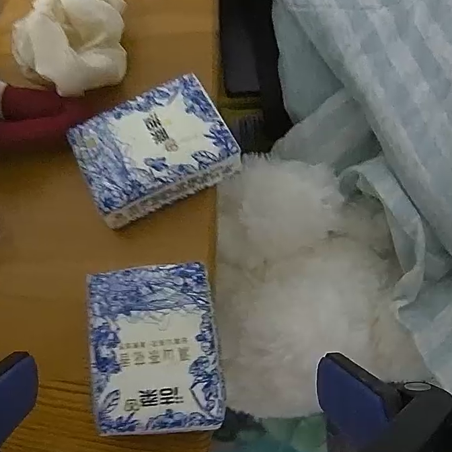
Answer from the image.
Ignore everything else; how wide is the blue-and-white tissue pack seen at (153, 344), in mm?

48 millimeters

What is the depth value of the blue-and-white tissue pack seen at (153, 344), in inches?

7.2 inches

